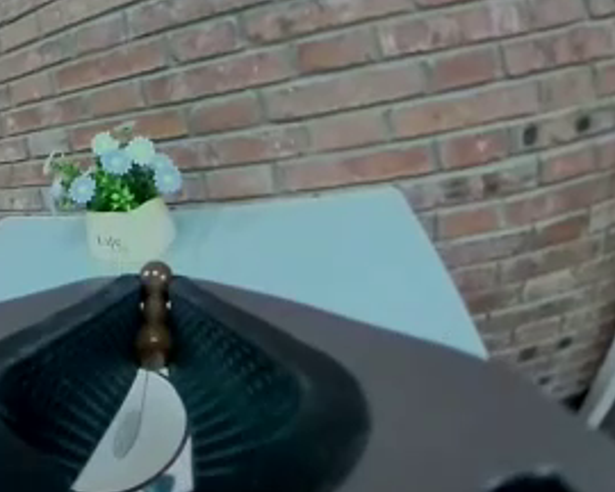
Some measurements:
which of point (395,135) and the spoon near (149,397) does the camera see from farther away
That would be point (395,135).
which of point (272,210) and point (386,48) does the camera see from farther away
That would be point (272,210).
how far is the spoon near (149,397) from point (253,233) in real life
About 10.3 in, straight-line.
